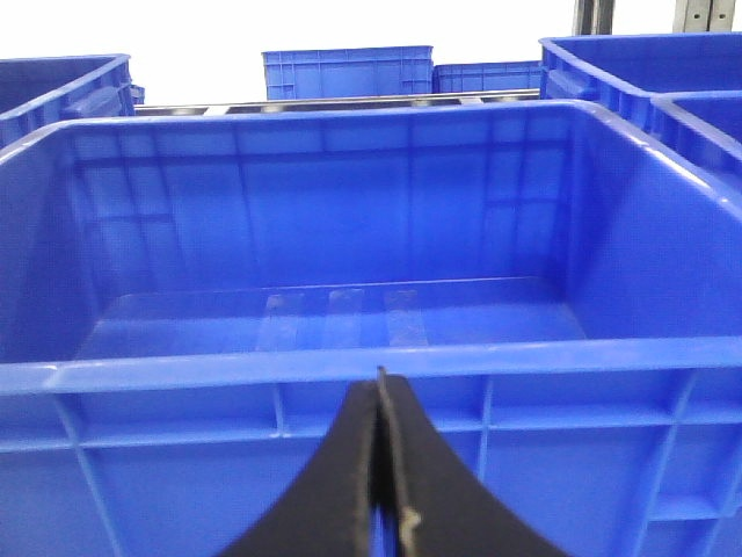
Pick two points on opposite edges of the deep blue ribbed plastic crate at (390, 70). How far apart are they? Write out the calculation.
Physical size: about 35.4 cm
Opposite edges: (265, 76), (432, 69)
Size in pixels = sqrt((432 - 265)^2 + (76 - 69)^2) = 167 px
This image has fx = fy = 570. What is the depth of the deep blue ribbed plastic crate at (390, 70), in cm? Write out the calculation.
Distance = focal length * physical size / size in pixels = 570 * 35.4 / 167 = 120.8 cm
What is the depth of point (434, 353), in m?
0.167
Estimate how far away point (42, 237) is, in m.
0.395
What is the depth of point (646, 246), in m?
0.334
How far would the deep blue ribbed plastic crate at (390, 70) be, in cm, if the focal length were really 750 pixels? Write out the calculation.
Distance = focal length * physical size / size in pixels = 750 * 35.4 / 167 = 159.0 cm
